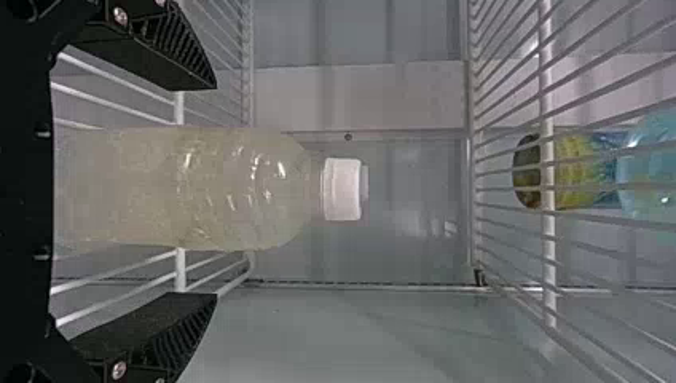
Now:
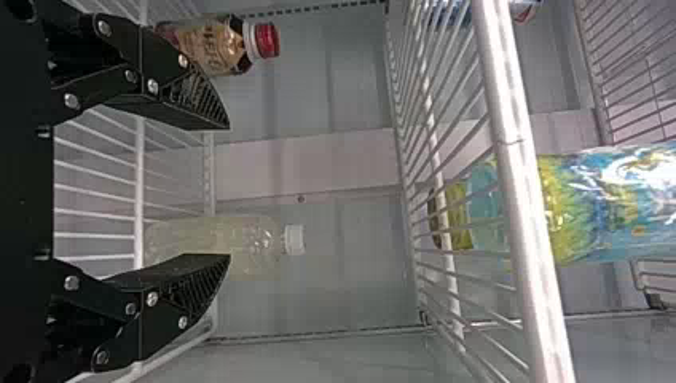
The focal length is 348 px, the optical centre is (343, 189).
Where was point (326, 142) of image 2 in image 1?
[382, 73]
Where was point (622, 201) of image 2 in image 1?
out of view
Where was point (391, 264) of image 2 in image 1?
[444, 216]
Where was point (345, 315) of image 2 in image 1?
[389, 266]
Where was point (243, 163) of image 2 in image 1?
[285, 92]
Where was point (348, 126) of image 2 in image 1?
[408, 56]
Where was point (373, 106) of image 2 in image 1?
[440, 33]
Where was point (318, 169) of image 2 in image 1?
[371, 105]
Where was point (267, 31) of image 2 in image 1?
out of view
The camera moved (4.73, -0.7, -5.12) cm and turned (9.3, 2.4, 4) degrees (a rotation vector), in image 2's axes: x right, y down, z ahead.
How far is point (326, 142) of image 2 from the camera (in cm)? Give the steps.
In image 1: (382, 73)
Lens distortion: small
Corrected for the turn = (382, 73) rotated by (-9.3, -2.4, -4) degrees = (360, 131)
Parallax in x = 360 - 326 = 34 px
Pixels from centre = 360 - 343 = 17 px
Depth = (focal length * move right - pixels from centre * move ahead) / parallax = (348 * 4.73 - 17 * (-5.12)) / 34 = (1646.04 - (-87.04)) / 34 = 1733.08 / 34 = 51.0 cm
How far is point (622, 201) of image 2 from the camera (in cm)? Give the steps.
In image 1: out of view, so can't triangulate
Depth by eye ≈ 17.2 cm
